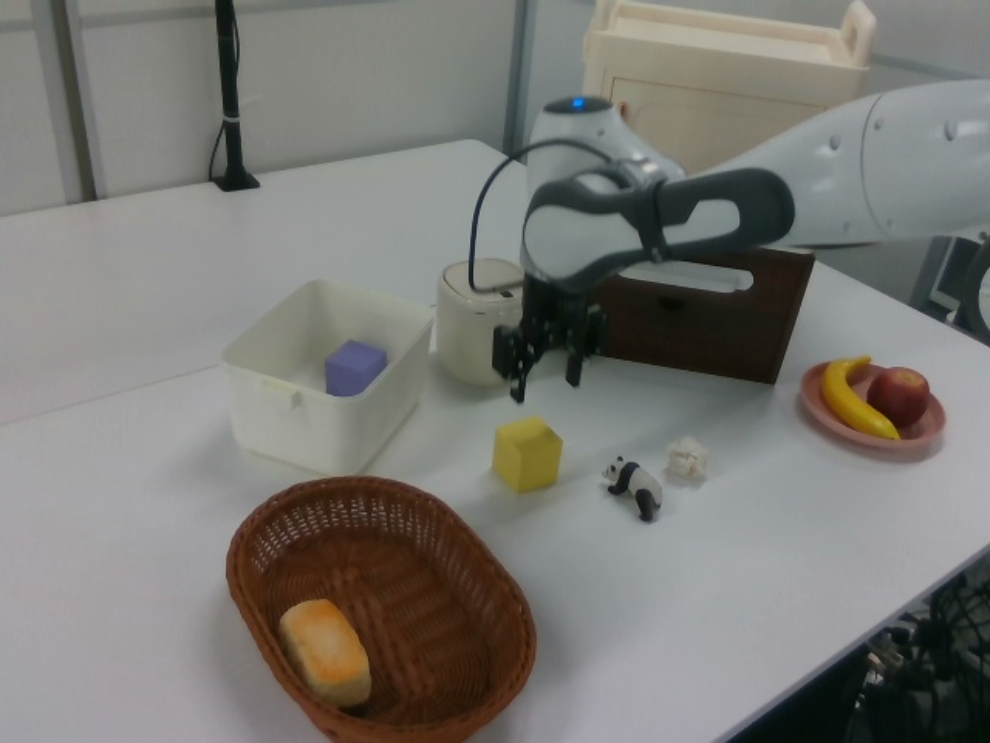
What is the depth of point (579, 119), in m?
0.878
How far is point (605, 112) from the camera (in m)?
0.884
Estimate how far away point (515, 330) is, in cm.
102.9
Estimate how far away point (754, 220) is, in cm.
70.6
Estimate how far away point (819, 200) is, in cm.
69.0
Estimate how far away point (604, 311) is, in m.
1.070
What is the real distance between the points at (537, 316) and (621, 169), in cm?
21.4
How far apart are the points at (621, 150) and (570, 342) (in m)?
0.259
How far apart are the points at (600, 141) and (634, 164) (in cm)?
4.3
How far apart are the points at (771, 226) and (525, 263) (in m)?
0.333
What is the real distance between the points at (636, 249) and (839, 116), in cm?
18.2
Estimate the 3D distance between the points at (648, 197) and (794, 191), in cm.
11.4
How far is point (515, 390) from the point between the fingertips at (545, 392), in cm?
5.1
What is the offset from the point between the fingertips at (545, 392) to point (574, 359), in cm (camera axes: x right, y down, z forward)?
3.4, -3.8, -0.5
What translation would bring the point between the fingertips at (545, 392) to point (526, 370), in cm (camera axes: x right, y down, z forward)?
-2.4, -2.5, -5.4
